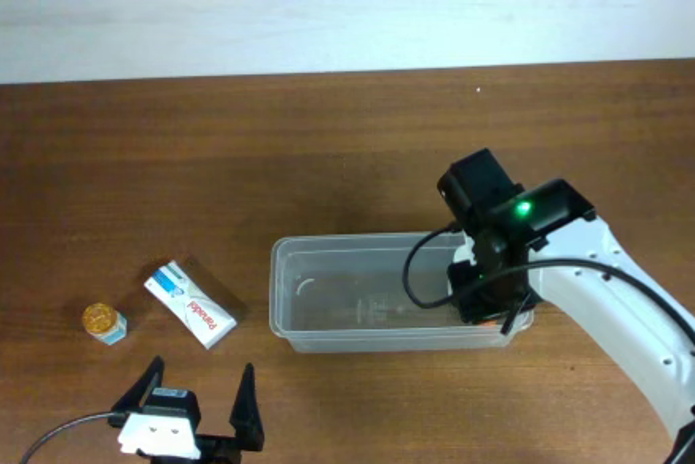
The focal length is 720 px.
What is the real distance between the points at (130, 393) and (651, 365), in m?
0.502
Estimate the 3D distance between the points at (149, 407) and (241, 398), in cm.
11.5
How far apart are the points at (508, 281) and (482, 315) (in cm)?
9.1
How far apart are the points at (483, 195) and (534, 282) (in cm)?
10.4
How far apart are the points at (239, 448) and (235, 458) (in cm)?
2.1
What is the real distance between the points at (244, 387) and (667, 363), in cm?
42.0
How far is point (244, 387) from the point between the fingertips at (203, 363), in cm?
6.4
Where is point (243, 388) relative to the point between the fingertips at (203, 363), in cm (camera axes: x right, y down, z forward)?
4.9, 2.2, -3.5
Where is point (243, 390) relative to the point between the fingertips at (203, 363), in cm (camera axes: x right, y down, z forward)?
4.9, 2.3, -3.7
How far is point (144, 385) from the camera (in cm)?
73.4
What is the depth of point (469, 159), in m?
0.653
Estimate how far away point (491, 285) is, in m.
0.703
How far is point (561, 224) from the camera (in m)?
0.562
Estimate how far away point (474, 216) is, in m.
0.663
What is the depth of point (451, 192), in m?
0.676
